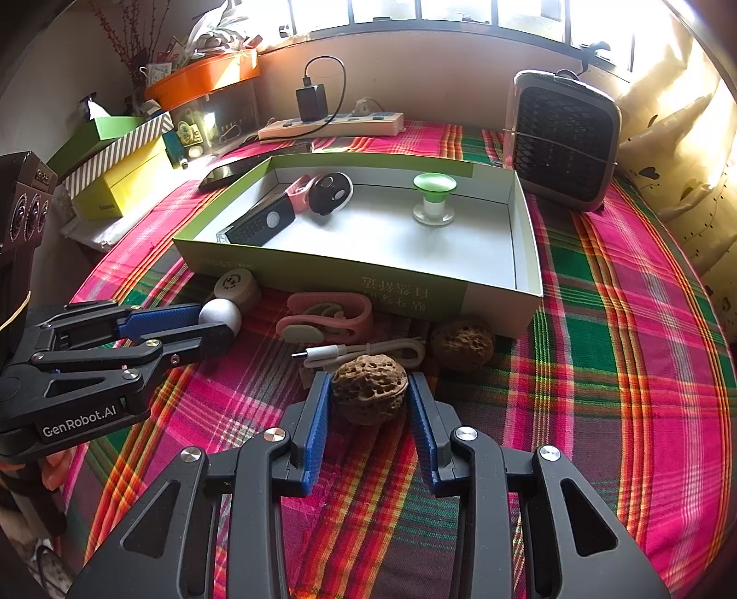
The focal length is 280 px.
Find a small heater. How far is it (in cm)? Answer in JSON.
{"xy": [561, 132], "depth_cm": 17.0}
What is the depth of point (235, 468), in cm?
6.5
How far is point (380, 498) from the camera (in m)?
0.097
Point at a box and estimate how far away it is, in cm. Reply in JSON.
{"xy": [477, 265], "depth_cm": 17.3}
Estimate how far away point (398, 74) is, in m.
0.400
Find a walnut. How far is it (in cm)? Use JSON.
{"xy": [461, 344], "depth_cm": 11.5}
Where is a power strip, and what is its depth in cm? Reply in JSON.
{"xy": [377, 123], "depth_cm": 36.0}
